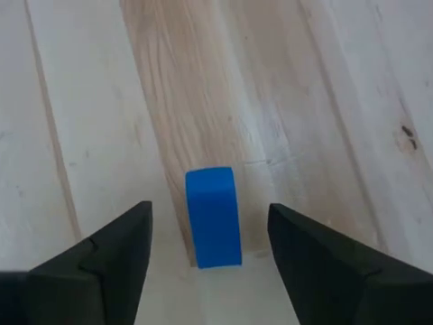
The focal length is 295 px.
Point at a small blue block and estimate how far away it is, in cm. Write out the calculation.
Location: (212, 217)
Opposite edges: (208, 168), (219, 266)
Size in pixels = √((219 - 208)² + (266 - 168)²) = 99 px
Physical size ≈ 3.7 cm
Depth = focal length · physical size / size in pixels = 295 · 3.7 / 99 = 11.0 cm
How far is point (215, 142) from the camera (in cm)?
12.7
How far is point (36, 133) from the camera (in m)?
0.136
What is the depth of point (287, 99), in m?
0.125
